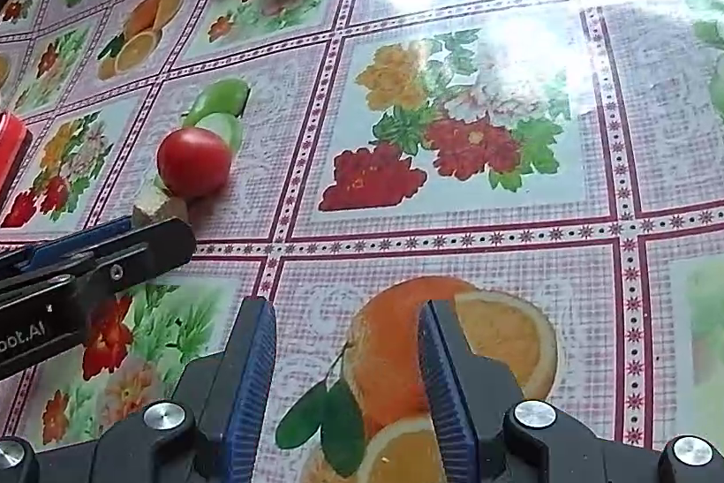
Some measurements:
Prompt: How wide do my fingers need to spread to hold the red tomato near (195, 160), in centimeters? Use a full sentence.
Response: The width across the red tomato near (195, 160) works out to 3.2 centimeters.

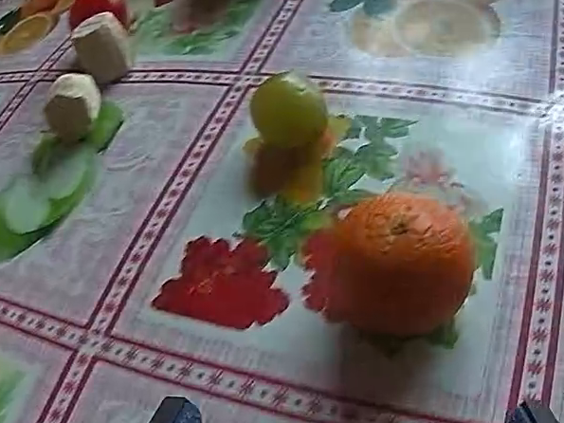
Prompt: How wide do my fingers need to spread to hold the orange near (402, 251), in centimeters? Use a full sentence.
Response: The width across the orange near (402, 251) works out to 3.4 centimeters.

